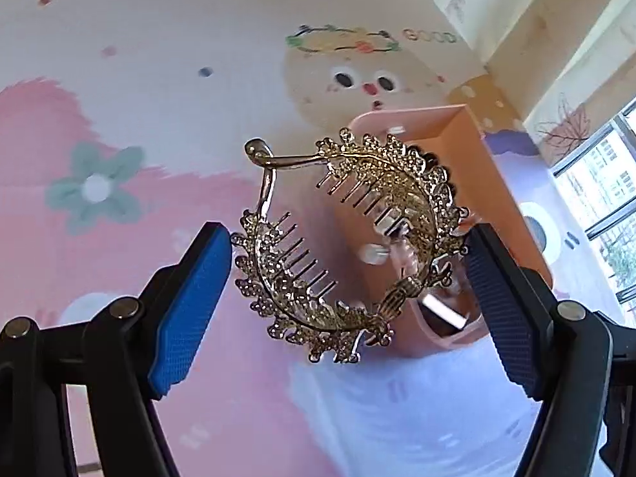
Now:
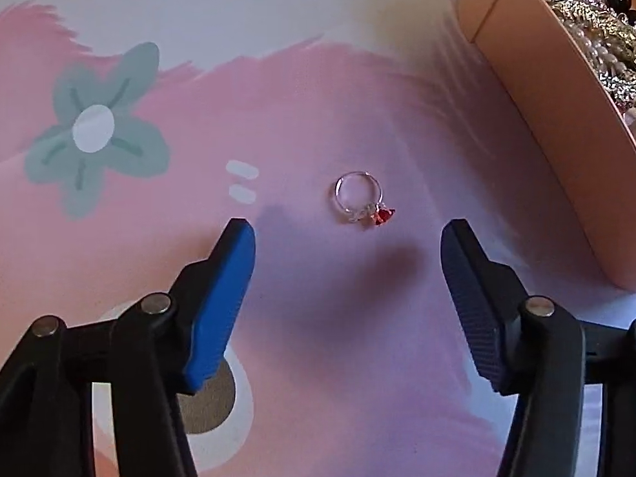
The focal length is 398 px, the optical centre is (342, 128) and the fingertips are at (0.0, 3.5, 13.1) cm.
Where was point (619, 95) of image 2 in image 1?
[414, 238]
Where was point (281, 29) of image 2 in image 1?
[217, 162]
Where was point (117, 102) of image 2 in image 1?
[114, 177]
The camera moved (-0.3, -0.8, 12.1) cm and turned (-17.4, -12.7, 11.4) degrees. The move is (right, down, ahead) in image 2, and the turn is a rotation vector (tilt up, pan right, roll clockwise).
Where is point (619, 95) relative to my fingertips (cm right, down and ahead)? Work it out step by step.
Match in image 1: (414, 238)
Lens distortion: too large to triangulate
Depth ≈ 13.8 cm
Right of the camera ≈ 11.7 cm
Down from the camera ≈ -1.4 cm
From the fingertips = (right, down, depth) - fingertips = (11.7, -1.4, 13.8) - (0.0, 3.5, 13.1) = (11.7, -4.9, 0.7) cm
Would the fingertips close on that exact spot? no
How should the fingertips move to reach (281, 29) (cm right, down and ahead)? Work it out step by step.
Match in image 1: (217, 162)
Lens distortion: too large to triangulate
Depth ≈ 16.3 cm
Right of the camera ≈ -2.6 cm
Down from the camera ≈ -4.2 cm
From the fingertips = (right, down, depth) - fingertips = (-2.6, -4.2, 16.3) - (0.0, 3.5, 13.1) = (-2.6, -7.7, 3.2) cm
Would the fingertips close on that exact spot? no
